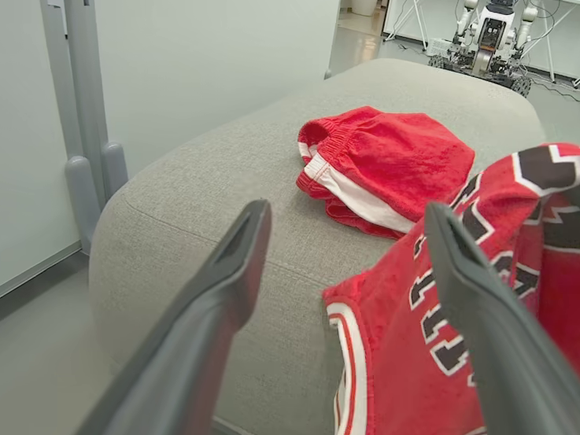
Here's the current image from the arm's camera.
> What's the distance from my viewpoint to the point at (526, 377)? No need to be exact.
Approx. 6 cm
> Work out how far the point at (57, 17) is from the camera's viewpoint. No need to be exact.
Approx. 55 cm
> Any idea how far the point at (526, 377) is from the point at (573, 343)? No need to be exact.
Approx. 16 cm
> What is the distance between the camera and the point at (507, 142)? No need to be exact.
Approx. 59 cm
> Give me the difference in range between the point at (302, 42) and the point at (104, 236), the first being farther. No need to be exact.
Approx. 75 cm
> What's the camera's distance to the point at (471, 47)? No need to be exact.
Approx. 221 cm
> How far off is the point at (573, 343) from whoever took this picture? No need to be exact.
Approx. 17 cm
